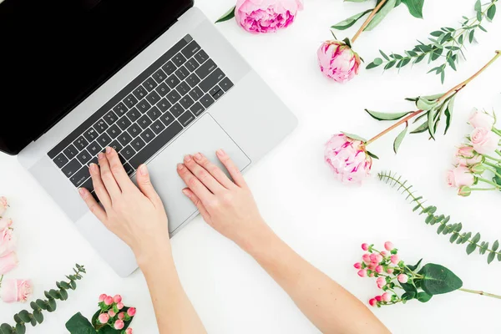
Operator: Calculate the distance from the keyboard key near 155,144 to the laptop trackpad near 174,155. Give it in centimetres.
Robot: approx. 3.3 cm
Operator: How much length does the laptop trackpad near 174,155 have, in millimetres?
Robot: approx. 146 mm
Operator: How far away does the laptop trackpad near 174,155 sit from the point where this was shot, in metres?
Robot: approx. 0.917 m
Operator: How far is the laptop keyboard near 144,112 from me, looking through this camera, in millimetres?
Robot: approx. 906 mm
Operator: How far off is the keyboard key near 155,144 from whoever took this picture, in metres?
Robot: approx. 0.909 m
